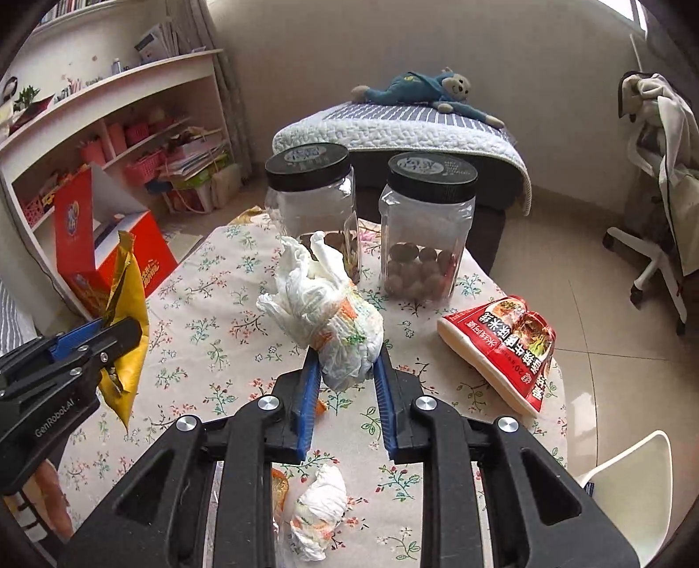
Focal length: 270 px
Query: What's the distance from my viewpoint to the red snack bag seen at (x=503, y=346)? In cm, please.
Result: 22.0
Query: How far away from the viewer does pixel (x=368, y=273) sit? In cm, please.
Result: 36.4
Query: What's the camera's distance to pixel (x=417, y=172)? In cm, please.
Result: 23.3
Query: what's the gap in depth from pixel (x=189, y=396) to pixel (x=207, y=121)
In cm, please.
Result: 76.3
